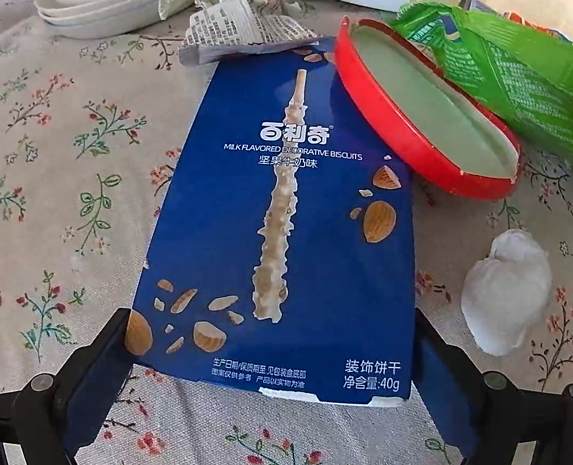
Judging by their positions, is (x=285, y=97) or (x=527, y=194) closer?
(x=285, y=97)

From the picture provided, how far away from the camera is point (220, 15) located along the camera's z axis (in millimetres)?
160

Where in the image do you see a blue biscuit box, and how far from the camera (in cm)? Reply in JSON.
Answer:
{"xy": [281, 201], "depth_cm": 11.5}

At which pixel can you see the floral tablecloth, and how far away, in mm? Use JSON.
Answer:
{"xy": [9, 207], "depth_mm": 145}

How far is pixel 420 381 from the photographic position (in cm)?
9.0

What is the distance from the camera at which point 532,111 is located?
0.119 metres

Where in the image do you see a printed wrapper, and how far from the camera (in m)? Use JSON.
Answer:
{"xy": [238, 28], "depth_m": 0.158}

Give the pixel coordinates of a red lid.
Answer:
(421,115)

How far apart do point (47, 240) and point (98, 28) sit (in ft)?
0.544

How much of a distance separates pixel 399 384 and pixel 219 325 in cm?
5.6

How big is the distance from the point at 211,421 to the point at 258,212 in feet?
0.279

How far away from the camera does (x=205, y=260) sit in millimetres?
106

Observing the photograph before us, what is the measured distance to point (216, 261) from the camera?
0.105 meters

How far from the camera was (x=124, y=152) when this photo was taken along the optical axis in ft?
0.538

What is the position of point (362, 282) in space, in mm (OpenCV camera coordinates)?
(24, 16, 102)

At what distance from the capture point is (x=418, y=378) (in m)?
0.092

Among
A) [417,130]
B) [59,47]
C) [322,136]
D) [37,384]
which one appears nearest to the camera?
[37,384]

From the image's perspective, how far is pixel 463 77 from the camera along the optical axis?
0.508ft

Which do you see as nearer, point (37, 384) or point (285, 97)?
point (37, 384)

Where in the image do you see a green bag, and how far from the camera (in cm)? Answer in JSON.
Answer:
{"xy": [524, 71], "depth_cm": 10.1}

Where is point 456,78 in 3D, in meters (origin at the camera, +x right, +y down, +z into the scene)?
(0.101, -0.089, 0.162)

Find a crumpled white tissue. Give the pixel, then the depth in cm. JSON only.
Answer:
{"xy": [505, 288], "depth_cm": 11.5}

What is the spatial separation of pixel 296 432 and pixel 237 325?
2.34 inches
